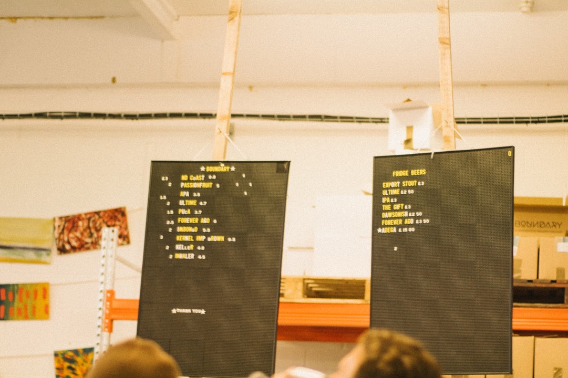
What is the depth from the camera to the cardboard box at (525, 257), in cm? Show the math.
Edge pixels: (526, 236), (525, 279)
Physical size across the view ≈ 26.5 cm
Size in the image = √((526 - 525)² + (279 - 236)²) = 43 px
Focal length ≈ 830 px
Distance from the camera = focal length · physical size / size in the image = 830 · 26.5 / 43 = 511.5 cm
